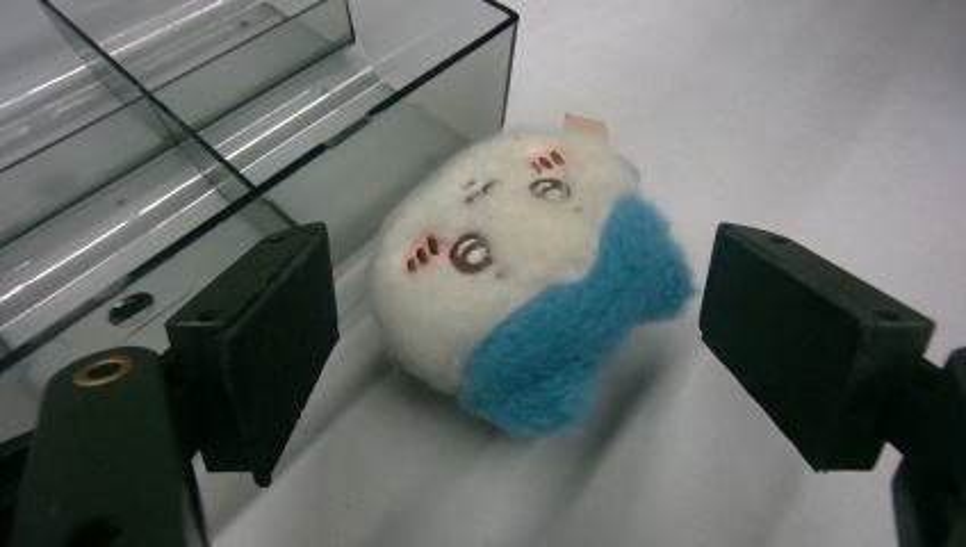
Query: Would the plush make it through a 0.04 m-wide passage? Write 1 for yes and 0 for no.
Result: 0
